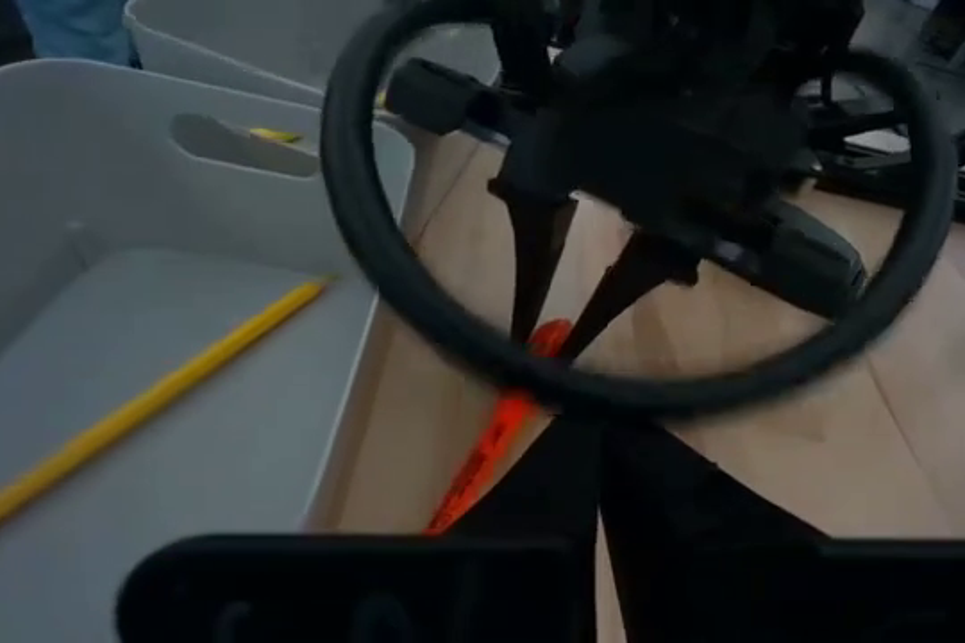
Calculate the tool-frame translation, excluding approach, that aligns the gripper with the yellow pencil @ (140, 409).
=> Left: 15 cm, down: 4 cm
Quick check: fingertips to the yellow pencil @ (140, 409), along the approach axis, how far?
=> 7 cm
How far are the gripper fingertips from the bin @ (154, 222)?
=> 23 cm
